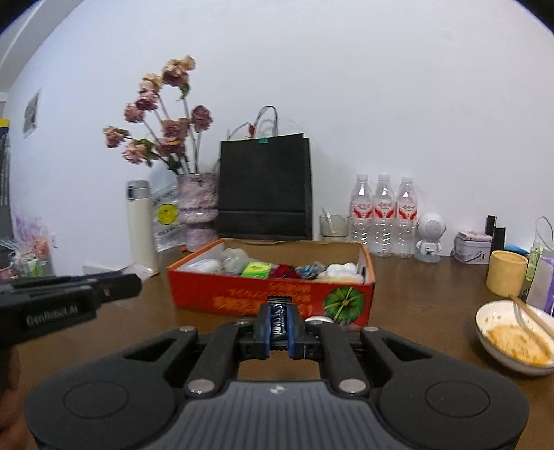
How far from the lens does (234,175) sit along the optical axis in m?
0.676

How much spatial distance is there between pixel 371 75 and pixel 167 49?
2.493 feet

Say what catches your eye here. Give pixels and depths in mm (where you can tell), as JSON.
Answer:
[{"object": "small dark candy wrapper", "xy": [277, 320]}, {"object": "white lid", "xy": [320, 319]}, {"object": "red box", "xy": [242, 297], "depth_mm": 378}, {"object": "yellow cup", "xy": [505, 273]}, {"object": "green-yellow pack", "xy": [256, 269], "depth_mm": 513}]

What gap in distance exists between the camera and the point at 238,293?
37.7 centimetres

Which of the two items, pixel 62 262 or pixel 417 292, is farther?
pixel 62 262

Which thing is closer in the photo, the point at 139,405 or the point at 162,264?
the point at 139,405

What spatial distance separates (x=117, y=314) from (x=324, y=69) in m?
0.807

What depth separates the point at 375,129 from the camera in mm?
632

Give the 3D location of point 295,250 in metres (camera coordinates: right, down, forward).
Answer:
(0.040, 0.001, 0.573)

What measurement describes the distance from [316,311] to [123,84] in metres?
1.168

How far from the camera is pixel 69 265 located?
1.219 meters

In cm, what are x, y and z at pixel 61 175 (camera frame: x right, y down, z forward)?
(-125.2, -43.2, 105.3)

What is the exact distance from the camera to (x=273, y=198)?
2.158ft

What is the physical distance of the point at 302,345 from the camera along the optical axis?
9.0 cm

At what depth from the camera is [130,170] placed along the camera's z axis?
893mm

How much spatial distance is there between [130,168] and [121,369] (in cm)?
107.1

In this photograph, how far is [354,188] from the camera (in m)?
0.694
